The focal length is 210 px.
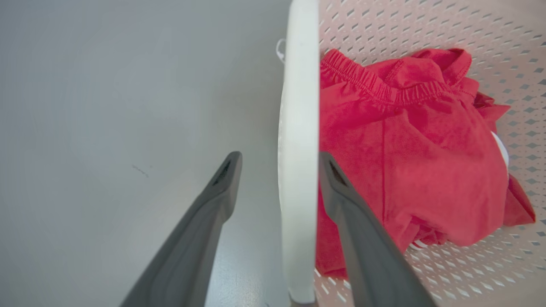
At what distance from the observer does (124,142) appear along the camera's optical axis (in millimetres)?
208

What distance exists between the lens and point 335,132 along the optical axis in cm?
15.3

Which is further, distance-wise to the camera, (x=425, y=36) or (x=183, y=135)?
(x=183, y=135)

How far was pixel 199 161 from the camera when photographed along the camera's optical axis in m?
0.215

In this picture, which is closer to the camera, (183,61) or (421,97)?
(421,97)

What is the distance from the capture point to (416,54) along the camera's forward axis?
17.4 cm

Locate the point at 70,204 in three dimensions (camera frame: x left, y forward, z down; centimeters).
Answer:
(20.0, 19.7, 5.8)

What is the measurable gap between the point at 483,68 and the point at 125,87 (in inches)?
13.95

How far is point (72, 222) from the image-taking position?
0.197 m

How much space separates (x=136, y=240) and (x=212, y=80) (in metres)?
0.179

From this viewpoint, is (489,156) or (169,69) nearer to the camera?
(489,156)

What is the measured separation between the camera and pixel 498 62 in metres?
0.177

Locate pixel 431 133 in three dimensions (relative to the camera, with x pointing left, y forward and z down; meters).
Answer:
(-0.108, 0.138, -0.008)

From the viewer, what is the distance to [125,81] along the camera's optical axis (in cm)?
21.1

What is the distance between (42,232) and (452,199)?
1.142ft

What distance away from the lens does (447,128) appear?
136mm

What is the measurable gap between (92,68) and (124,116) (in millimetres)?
58

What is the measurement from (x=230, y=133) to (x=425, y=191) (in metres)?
0.170

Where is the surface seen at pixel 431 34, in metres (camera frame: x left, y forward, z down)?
(-0.124, 0.155, -0.086)

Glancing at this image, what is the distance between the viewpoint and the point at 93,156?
20.2 cm

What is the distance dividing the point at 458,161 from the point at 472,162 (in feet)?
0.034
